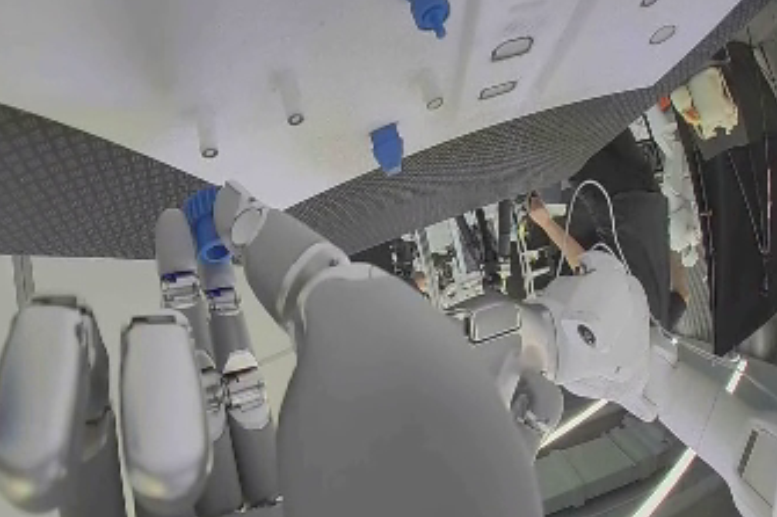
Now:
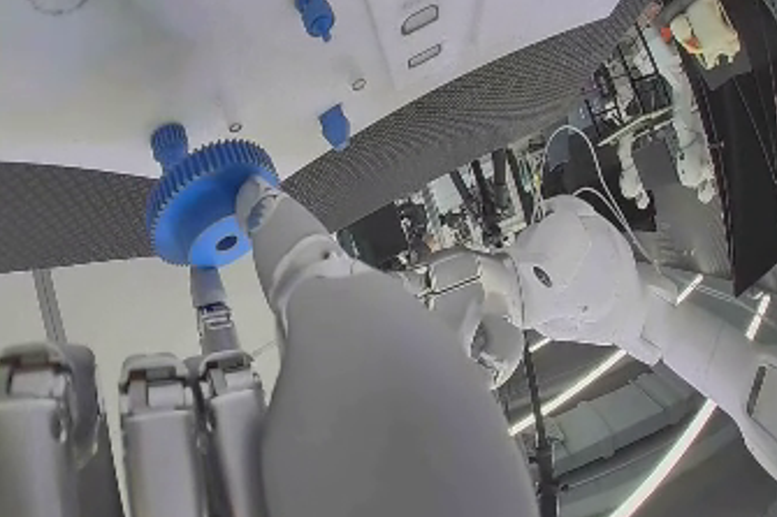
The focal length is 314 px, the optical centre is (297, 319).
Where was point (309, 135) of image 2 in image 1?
[357, 150]
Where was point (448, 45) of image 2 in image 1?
[521, 83]
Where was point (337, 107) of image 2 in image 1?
[392, 126]
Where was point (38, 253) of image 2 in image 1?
[21, 235]
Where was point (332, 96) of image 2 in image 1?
[396, 111]
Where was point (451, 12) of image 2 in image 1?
[538, 49]
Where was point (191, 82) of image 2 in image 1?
[253, 46]
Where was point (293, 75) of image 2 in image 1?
[367, 74]
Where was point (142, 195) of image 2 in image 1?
[151, 185]
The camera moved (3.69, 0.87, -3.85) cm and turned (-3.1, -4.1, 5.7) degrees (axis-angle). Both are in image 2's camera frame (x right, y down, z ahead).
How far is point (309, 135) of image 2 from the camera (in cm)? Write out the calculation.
In image 1: (357, 150)
Lens distortion: too large to triangulate
Depth: about 25.0 cm
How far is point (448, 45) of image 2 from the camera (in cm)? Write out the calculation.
In image 1: (521, 83)
Lens distortion: too large to triangulate
Depth: about 17.0 cm
